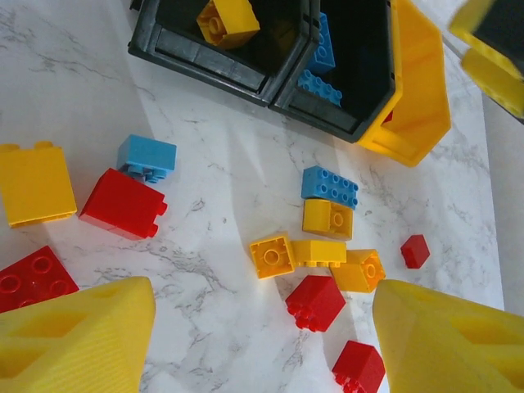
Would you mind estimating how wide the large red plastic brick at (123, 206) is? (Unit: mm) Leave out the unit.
40

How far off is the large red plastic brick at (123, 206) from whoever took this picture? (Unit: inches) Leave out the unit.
7.7

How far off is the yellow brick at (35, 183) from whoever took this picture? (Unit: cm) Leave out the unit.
17.1

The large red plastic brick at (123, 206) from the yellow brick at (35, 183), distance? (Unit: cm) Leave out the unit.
4.6

